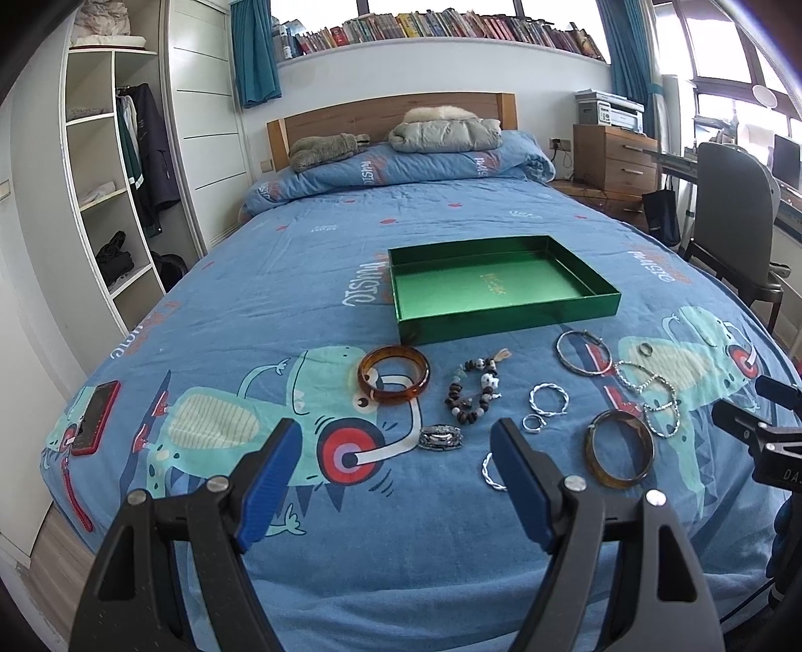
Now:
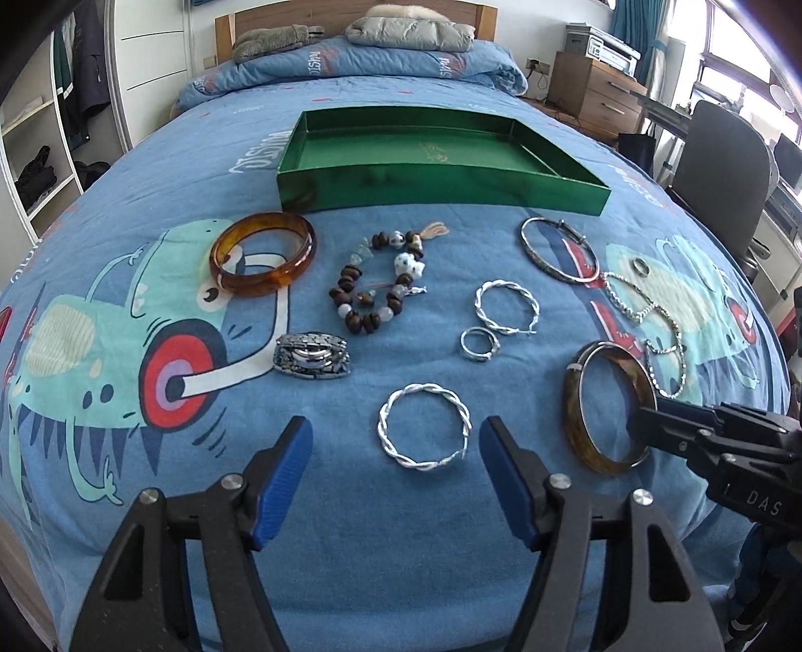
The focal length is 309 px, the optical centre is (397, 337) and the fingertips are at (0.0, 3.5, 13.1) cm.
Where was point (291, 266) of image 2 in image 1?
[417, 386]
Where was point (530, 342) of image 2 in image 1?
[563, 419]
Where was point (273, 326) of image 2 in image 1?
[412, 421]
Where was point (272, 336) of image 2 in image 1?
[413, 427]
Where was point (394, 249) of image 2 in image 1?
[479, 370]
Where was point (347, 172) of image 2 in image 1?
[442, 317]
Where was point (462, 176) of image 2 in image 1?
[516, 310]
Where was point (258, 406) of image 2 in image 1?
[411, 467]
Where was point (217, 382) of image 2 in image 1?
[381, 455]
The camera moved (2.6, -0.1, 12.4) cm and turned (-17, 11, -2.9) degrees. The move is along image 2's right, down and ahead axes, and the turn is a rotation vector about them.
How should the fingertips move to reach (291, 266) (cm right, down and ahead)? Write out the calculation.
Same point in image 1: (417, 386)
Lens distortion: too large to triangulate
Depth ≈ 17.4 cm
Right of the camera ≈ -6.3 cm
Down from the camera ≈ -4.3 cm
From the fingertips = (right, down, depth) − fingertips = (-6.3, -4.3, 17.4) − (0.0, 3.5, 13.1) = (-6.3, -7.8, 4.3) cm
Would the fingertips close on that exact spot? no
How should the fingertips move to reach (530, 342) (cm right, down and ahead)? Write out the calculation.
Same point in image 1: (563, 419)
Lens distortion: too large to triangulate
Depth ≈ 15.7 cm
Right of the camera ≈ 7.2 cm
Down from the camera ≈ 0.2 cm
From the fingertips = (right, down, depth) − fingertips = (7.2, 0.2, 15.7) − (0.0, 3.5, 13.1) = (7.2, -3.3, 2.6) cm
Would the fingertips close on that exact spot? no
